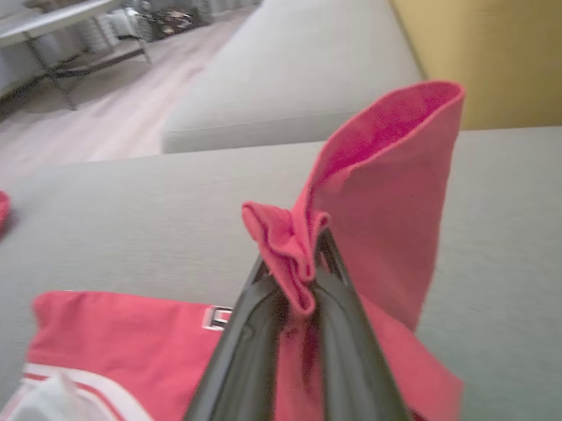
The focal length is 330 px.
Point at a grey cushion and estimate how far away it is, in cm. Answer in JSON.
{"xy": [290, 79], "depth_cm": 69.0}
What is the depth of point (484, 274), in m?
0.258
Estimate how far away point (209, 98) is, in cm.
71.2
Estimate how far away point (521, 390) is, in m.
0.200
